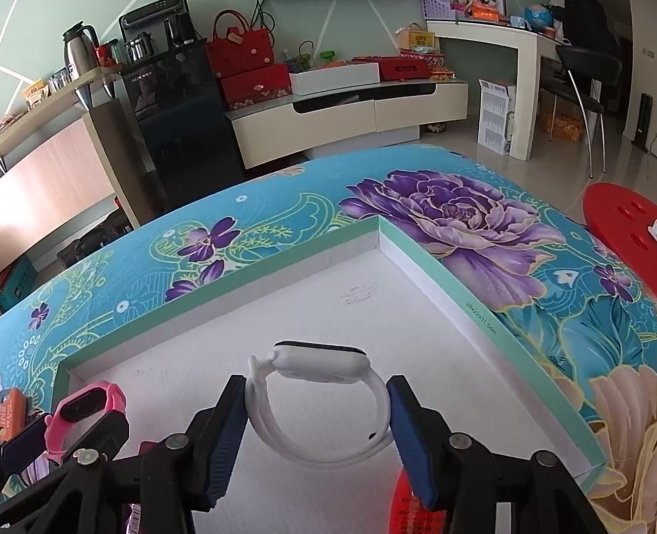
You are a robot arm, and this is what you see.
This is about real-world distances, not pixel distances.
distance point <359, 392> to point <159, 96> ... 116.0 cm
more distant of point <111, 280> / point <407, 114> ... Point <407, 114>
point <298, 70> observed depth ... 127.4 cm
range to point <384, 144> ... 150.0 cm
foreground pick, point <159, 96> vs point <501, 434> ... Point <501, 434>
point <359, 392> depth estimate ... 16.4 cm
distance between point <298, 70> and point <501, 434> ... 156.4 cm
point <407, 114> → point <384, 144> length ... 20.3 cm
